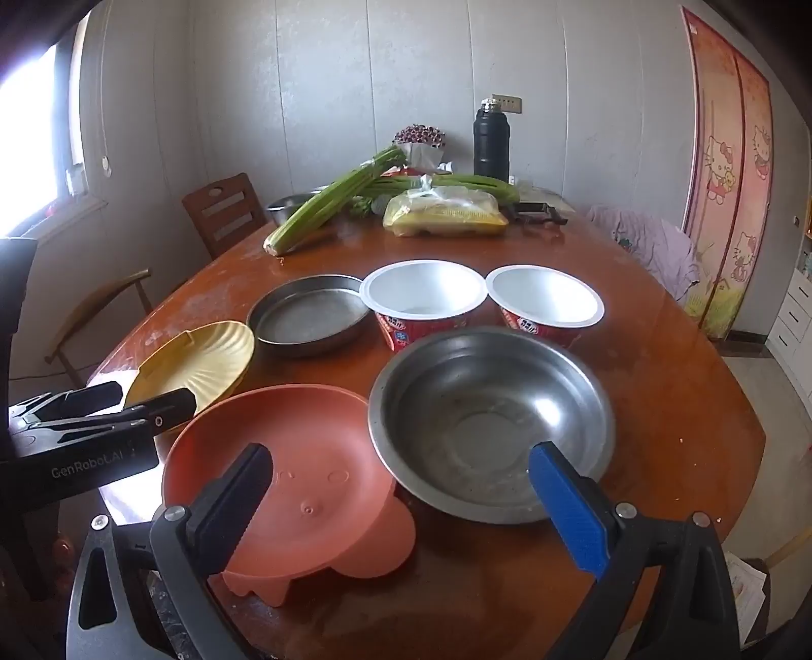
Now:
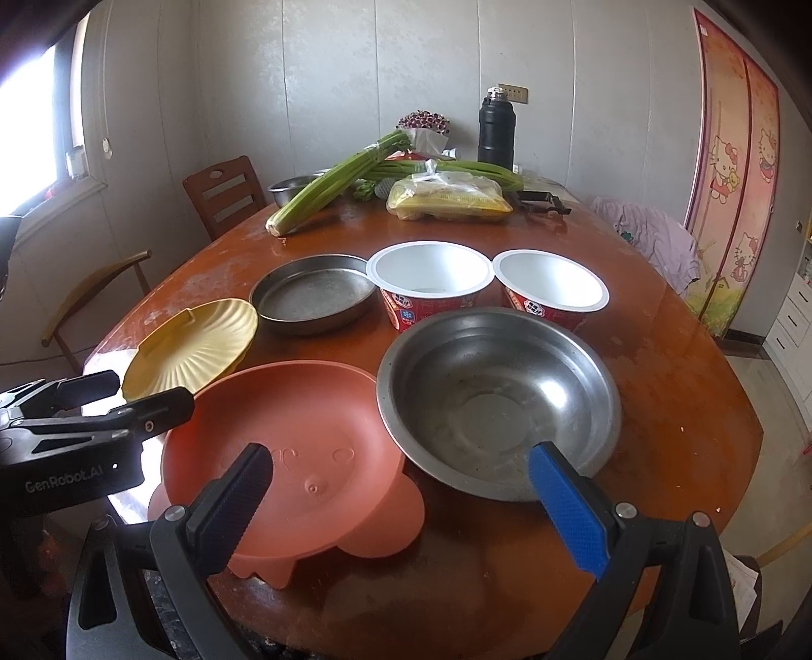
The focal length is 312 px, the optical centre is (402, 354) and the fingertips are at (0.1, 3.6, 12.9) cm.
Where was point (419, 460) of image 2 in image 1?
[409, 484]
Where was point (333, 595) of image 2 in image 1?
[327, 613]
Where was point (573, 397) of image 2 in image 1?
[567, 414]
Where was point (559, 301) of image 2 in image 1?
[553, 318]
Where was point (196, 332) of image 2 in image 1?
[195, 354]
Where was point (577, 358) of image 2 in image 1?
[570, 375]
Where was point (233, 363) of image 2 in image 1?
[232, 386]
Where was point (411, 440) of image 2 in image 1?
[401, 464]
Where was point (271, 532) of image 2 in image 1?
[268, 553]
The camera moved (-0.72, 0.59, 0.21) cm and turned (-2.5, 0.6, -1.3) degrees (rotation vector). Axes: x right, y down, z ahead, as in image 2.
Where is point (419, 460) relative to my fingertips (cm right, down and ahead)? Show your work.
Same point in image 1: (409, 484)
Lens distortion: small
Without the rotation = (409, 484) rotated by (2.5, -0.6, 1.3) degrees = (403, 468)
Shift in x = 403 - 419 = -16 px
Pixels from centre = 403 - 402 = 1 px
Depth = (focal length * move right - pixels from centre * move ahead) / shift = (312 * (-0.72) - 1 * 0.21) / (-16) = (-224.64 - 0.21) / (-16) = -224.85 / (-16) = 14.1 cm
Right of the camera ≈ 0.8 cm
Down from the camera ≈ 5.0 cm
From the fingertips = (right, down, depth) - fingertips = (0.8, 5.0, 14.1) - (0.1, 3.6, 12.9) = (0.7, 1.4, 1.2) cm
Would the fingertips close on that exact spot? maybe
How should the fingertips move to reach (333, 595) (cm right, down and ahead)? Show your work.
Same point in image 1: (327, 613)
Lens distortion: too large to triangulate
Depth by eye ≈ 11.9 cm
Right of the camera ≈ -3.5 cm
Down from the camera ≈ 12.1 cm
From the fingertips = (right, down, depth) - fingertips = (-3.5, 12.1, 11.9) - (0.1, 3.6, 12.9) = (-3.6, 8.5, -1.0) cm
Would the fingertips close on that exact spot? no
